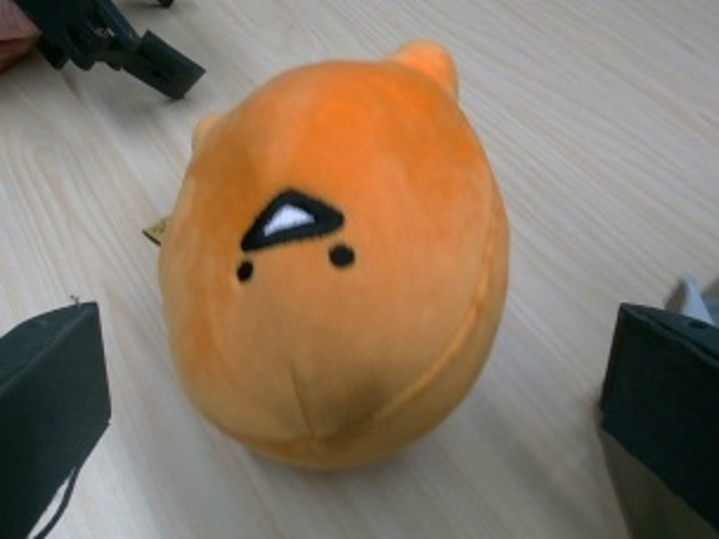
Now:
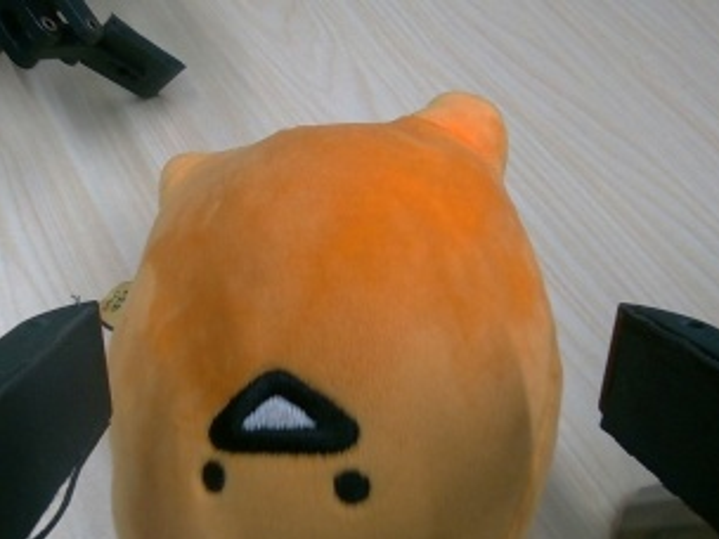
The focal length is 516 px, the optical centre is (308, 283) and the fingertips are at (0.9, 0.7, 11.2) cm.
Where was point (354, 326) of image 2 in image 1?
[336, 153]
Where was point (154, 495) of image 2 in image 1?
[203, 303]
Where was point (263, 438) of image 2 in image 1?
[279, 238]
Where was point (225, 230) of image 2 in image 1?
[244, 125]
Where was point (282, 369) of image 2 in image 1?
[289, 187]
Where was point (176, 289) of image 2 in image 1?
[211, 178]
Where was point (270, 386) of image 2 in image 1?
[282, 201]
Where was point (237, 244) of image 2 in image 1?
[253, 127]
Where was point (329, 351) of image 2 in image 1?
[320, 168]
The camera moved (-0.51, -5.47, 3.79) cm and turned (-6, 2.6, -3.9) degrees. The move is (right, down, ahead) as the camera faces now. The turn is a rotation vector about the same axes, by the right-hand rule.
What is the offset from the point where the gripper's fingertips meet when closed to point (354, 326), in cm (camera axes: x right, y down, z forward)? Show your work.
Same point in image 1: (336, 153)
Lens distortion: small
With the camera's turn undone = (336, 153) rotated by (6, -2.6, 3.9) degrees = (324, 96)
Parallax in y = 96 - 326 = -230 px
Pixels from centre = 96 - 283 = -187 px
Depth = (focal length * move down - pixels from centre * move ahead) / parallax = (516 * (-5.47) - (-187) * 3.79) / (-230) = (-2822.52 - (-708.73)) / (-230) = -2113.79 / (-230) = 9.2 cm
Right of the camera = (x - centre x) * depth / focal length = (354 - 308) * 9.2 / 516 = 0.8 cm
Down from the camera = (y - centre y) * depth / focal length = (326 - 283) * 9.2 / 516 = 0.8 cm
Offset = (right, down, depth) - fingertips = (0.8, 0.8, 9.2) - (0.9, 0.7, 11.2) = (-0.1, 0.1, -2.0) cm
Is that point where the fingertips would close? yes
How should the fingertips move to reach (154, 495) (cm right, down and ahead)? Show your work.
Same point in image 1: (203, 303)
Lens distortion: small
With the camera's turn undone = (203, 303) rotated by (6, -2.6, 3.9) degrees = (179, 241)
Parallax in y = 241 - 495 = -254 px
Pixels from centre = 241 - 283 = -42 px
Depth = (focal length * move down - pixels from centre * move ahead) / parallax = (516 * (-5.47) - (-42) * 3.79) / (-254) = (-2822.52 - (-159.18)) / (-254) = -2663.34 / (-254) = 10.5 cm
Right of the camera = (x - centre x) * depth / focal length = (154 - 308) * 10.5 / 516 = -3.1 cm
Down from the camera = (y - centre y) * depth / focal length = (495 - 283) * 10.5 / 516 = 4.3 cm
Offset = (right, down, depth) - fingertips = (-3.1, 4.3, 10.5) - (0.9, 0.7, 11.2) = (-4.0, 3.6, -0.7) cm
Is that point where the fingertips would close? no
